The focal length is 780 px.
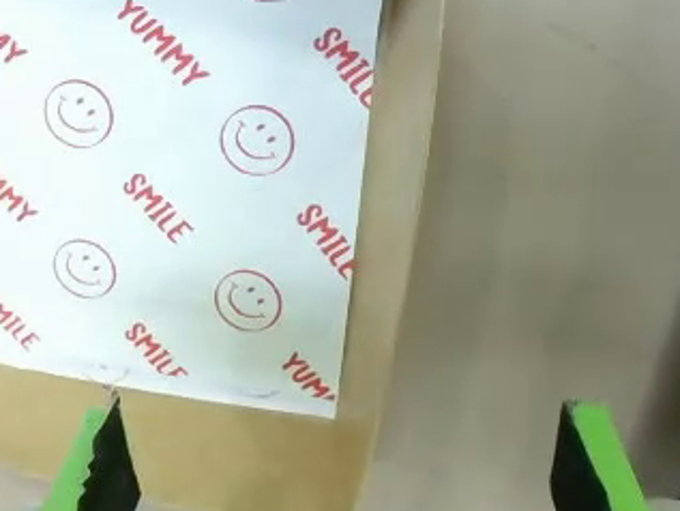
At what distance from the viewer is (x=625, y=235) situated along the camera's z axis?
0.19 m

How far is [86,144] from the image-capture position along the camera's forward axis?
0.609 feet

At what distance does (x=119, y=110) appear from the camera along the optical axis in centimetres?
17.9

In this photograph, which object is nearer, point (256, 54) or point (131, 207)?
point (256, 54)

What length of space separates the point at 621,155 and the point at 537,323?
4.9 cm

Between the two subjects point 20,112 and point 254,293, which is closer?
point 20,112

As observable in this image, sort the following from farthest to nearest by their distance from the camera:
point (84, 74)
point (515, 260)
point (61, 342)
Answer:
point (61, 342)
point (515, 260)
point (84, 74)

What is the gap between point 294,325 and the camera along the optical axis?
0.676 ft

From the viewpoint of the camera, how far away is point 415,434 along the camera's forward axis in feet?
0.71

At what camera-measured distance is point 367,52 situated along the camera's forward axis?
173mm

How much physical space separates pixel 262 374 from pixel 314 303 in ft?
0.09

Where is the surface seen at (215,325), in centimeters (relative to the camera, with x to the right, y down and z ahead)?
(-3.4, 1.9, 20.8)

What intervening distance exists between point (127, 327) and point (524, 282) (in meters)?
0.11

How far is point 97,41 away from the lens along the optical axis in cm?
16.5

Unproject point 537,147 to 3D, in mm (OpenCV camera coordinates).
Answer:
(47, -26, 181)

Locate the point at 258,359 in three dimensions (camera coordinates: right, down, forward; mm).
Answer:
(-22, 29, 211)

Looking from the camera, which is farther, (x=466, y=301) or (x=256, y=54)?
(x=466, y=301)

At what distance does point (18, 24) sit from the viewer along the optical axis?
0.522 feet

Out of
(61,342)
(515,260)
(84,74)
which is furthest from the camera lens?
(61,342)

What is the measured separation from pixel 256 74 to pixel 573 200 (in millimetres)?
83

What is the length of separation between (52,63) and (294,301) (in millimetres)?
86

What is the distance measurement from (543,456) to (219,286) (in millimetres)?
105

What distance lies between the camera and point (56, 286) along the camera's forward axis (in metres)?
0.21
